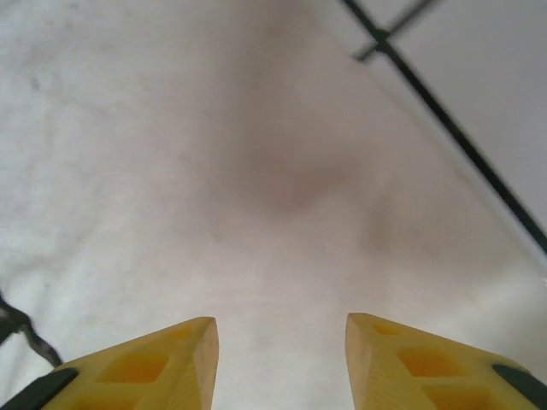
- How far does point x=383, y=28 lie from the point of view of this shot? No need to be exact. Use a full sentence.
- From the lens, point x=383, y=28 is about 11 cm away.
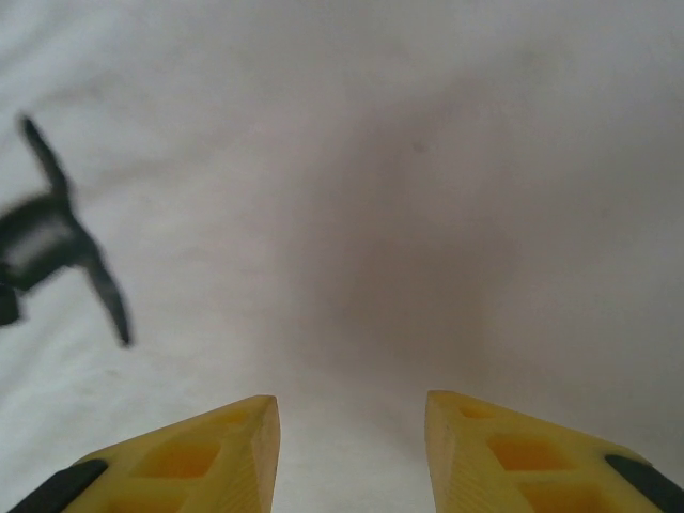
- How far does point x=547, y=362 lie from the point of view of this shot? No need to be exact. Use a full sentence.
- From the lens, point x=547, y=362 is about 11 cm away.
